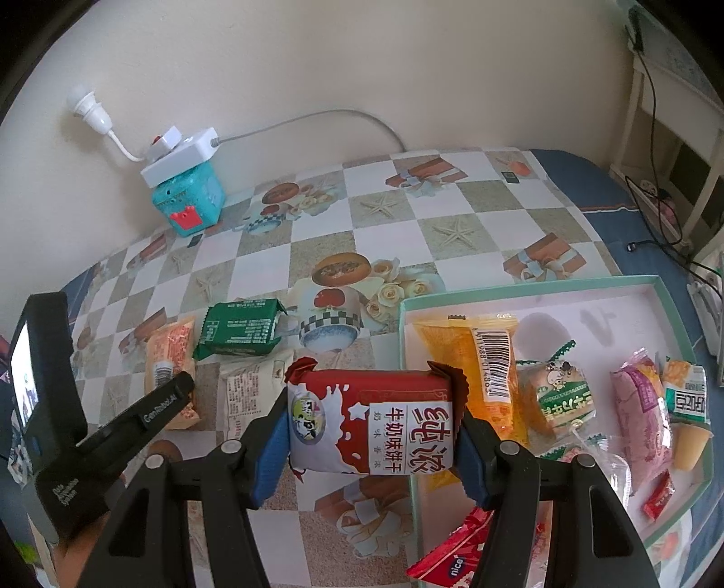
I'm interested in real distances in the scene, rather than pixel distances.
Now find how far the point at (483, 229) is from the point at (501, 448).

9.4 in

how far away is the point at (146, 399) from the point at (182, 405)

1.1 in

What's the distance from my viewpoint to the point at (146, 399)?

4.1 in

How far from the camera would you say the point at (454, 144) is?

13.8 in

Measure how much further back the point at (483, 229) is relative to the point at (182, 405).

4.9 in

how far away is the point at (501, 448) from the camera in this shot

2.8 in

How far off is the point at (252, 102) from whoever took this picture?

9.9 in

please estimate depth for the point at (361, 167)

13.2 in

